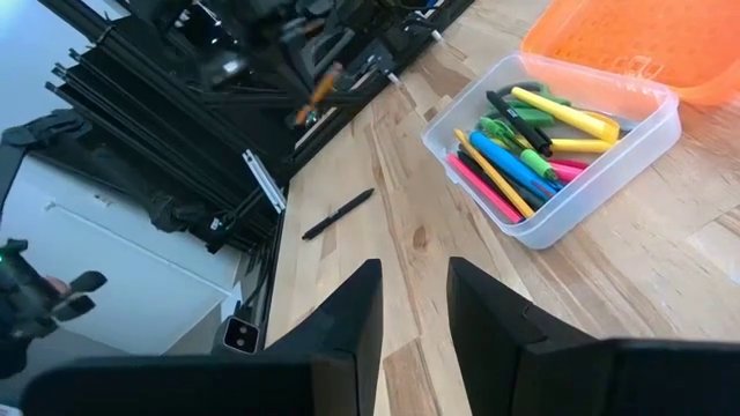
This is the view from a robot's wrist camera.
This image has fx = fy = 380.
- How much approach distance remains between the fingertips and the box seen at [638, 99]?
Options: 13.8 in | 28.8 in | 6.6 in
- 6.6 in
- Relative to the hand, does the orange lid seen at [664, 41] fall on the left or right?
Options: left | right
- right
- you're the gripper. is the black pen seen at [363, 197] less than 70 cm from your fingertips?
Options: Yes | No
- Yes
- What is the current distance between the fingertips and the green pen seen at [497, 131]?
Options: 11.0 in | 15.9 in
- 11.0 in
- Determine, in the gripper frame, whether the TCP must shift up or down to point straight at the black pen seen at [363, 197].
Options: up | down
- down
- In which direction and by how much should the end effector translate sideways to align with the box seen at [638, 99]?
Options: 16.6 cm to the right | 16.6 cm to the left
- 16.6 cm to the right
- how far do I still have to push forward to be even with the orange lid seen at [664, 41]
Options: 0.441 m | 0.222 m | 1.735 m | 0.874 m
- 0.222 m
